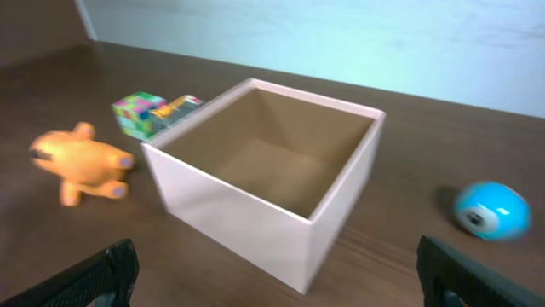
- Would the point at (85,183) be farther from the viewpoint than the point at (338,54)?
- No.
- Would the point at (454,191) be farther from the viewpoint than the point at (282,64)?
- No.
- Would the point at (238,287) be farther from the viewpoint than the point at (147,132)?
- No.
